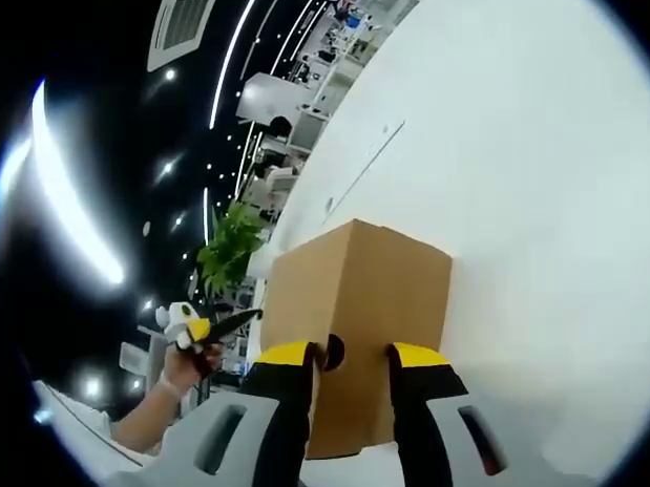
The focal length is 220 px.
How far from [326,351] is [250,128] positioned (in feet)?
20.933

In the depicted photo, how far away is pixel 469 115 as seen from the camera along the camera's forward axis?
6.29 inches

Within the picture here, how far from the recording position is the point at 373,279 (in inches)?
4.51

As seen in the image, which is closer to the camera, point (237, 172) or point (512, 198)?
point (512, 198)

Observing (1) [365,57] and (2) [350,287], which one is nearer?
(2) [350,287]

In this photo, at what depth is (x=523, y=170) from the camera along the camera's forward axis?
10.3 cm

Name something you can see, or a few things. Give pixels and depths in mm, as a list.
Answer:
- box (359,294): 111 mm
- plant (231,247): 748 mm

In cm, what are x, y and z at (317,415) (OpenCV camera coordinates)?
(-0.6, 9.0, 9.0)

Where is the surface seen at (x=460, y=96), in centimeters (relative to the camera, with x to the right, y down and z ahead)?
(14.9, -17.0, 17.4)

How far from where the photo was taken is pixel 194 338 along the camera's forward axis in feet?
0.896

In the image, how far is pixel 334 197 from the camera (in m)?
0.484

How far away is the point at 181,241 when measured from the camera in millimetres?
4451

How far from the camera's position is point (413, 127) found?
25.5cm

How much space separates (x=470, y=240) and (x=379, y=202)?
0.164 meters

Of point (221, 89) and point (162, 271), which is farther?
point (162, 271)

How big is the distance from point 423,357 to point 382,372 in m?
0.033

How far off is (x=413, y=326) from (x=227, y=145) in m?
6.050

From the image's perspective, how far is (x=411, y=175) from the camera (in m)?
0.238
